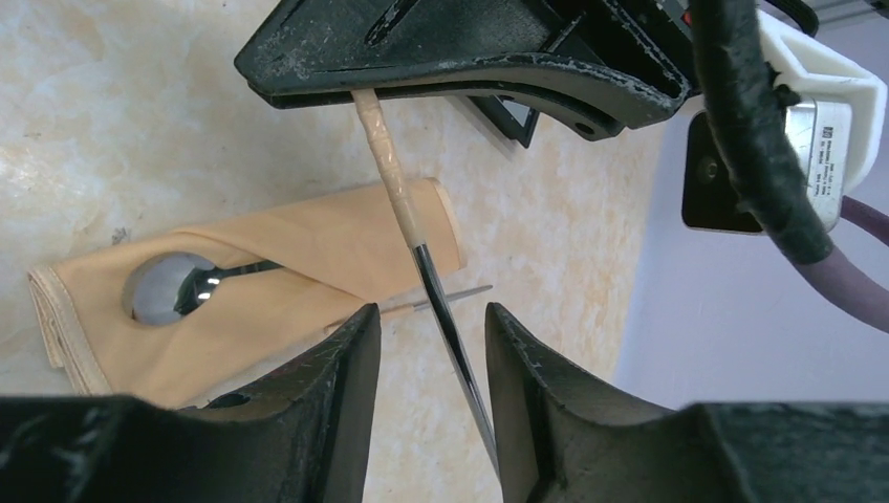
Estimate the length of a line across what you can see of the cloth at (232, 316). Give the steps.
Physical size: about 8.7 cm
Edges: (208, 224), (246, 367)
Apparent size = sqrt((246 - 208)^2 + (367 - 224)^2) = 148 px
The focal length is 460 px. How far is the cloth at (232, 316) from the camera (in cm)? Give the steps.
Distance = focal length * physical size / apparent size = 460 * 8.7 / 148 = 27.0 cm
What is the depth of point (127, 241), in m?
0.236
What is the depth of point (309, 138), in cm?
30.5
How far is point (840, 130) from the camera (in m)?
0.127
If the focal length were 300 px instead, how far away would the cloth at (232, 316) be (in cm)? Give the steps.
Distance = focal length * physical size / apparent size = 300 * 8.7 / 148 = 17.6 cm
